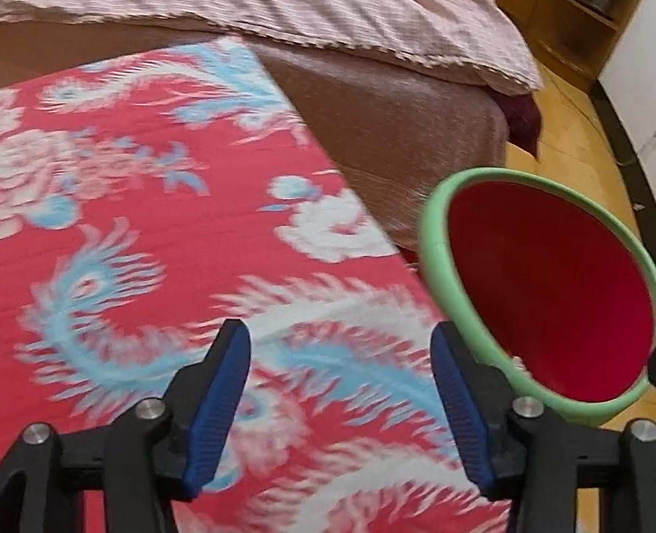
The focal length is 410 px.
I need to know which of point (300, 495) and point (602, 444) is farther from the camera.
1: point (602, 444)
2: point (300, 495)
2

Under 70 centimetres from the camera, point (628, 110)?
1: Yes
2: No
2

Assess if point (373, 246) is at a larger distance from the camera than point (638, 336).
1: Yes
2: No
2

Figure out whether point (452, 140) or point (129, 394) is nearer the camera.
1: point (452, 140)
2: point (129, 394)
2

